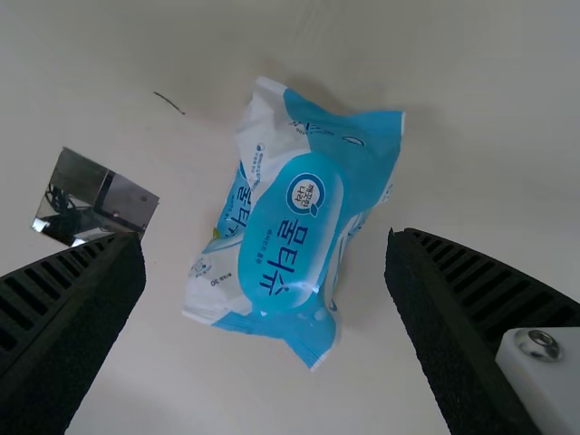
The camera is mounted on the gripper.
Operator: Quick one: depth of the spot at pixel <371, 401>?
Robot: The spot at pixel <371, 401> sits about 23.7 cm away.
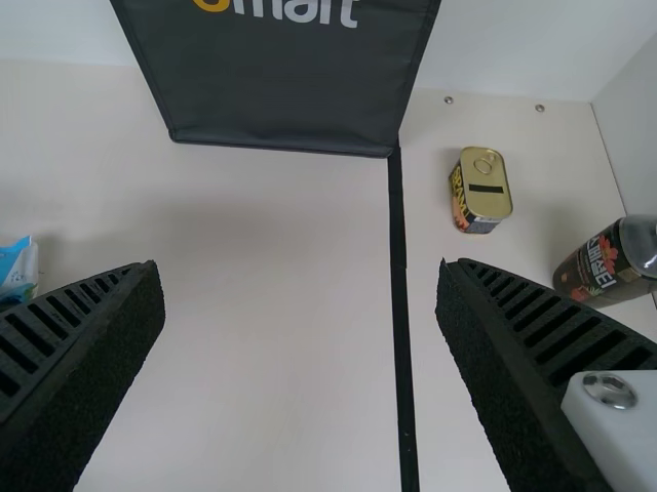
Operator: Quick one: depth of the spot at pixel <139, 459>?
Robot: The spot at pixel <139, 459> sits about 37.2 cm away.
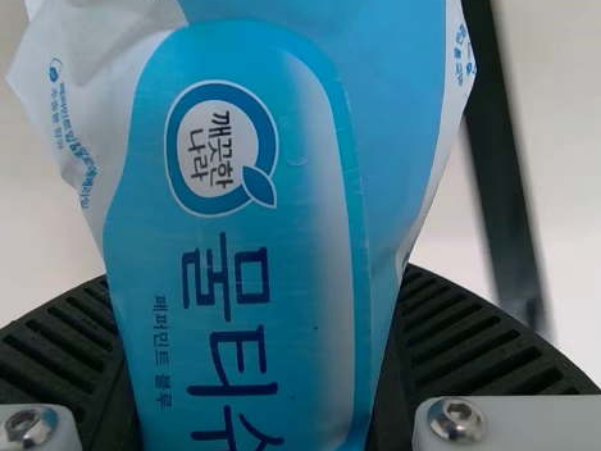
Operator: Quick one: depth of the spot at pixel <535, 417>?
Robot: The spot at pixel <535, 417> sits about 6.2 cm away.
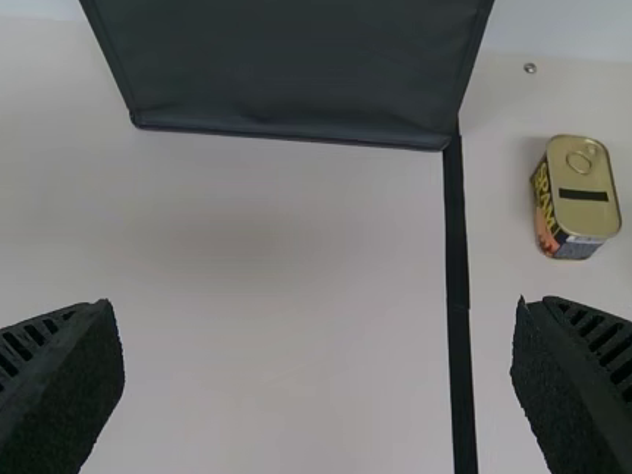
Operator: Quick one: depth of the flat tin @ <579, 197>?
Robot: The flat tin @ <579, 197> sits about 46.2 cm away.
